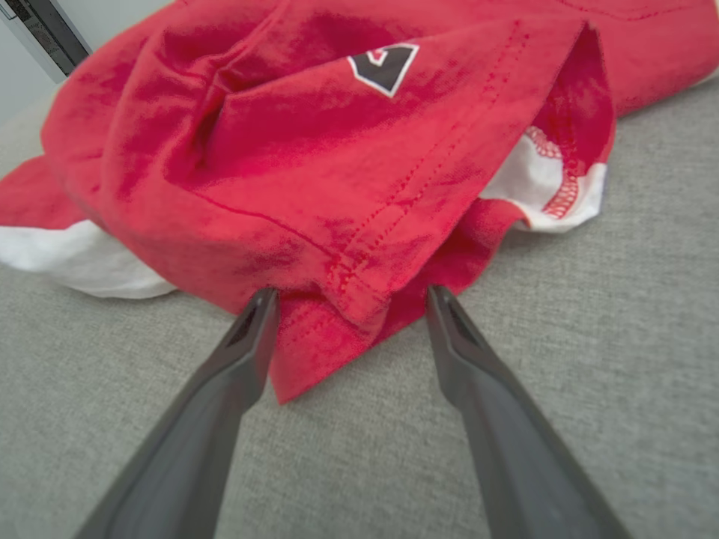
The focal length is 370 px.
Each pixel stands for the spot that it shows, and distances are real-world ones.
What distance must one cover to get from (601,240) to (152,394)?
6.32 inches

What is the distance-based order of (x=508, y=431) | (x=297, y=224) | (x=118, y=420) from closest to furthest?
(x=508, y=431), (x=297, y=224), (x=118, y=420)

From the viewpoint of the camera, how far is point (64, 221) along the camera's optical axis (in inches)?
4.99

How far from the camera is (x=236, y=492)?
10.5 centimetres

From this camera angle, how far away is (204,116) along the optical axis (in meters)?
0.109

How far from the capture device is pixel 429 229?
0.095m

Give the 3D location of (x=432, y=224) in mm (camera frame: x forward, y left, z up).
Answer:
(95, -18, 11)

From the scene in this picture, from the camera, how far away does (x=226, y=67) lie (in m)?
0.110

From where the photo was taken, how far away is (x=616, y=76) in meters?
0.127

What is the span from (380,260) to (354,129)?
0.137 ft

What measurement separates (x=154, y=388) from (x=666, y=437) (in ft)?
0.502

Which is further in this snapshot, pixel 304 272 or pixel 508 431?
pixel 304 272

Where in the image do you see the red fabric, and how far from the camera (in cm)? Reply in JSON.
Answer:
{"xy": [323, 187], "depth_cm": 10.1}

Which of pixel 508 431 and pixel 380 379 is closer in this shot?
pixel 508 431

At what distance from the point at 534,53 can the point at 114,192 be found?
0.122m

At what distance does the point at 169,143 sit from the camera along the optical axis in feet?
0.344

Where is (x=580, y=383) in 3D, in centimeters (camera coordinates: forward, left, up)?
(9.8, -5.7, -3.0)

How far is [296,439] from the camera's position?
0.358 ft
